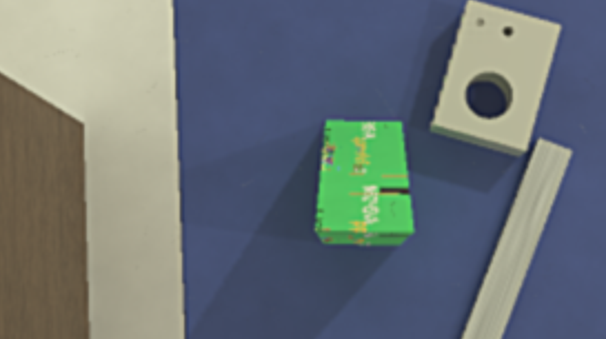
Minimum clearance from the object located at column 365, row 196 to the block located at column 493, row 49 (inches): 0.8 inches
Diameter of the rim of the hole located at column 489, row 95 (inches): 1.3 inches
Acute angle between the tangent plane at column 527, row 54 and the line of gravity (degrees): 90 deg
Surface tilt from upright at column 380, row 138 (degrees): 28 deg
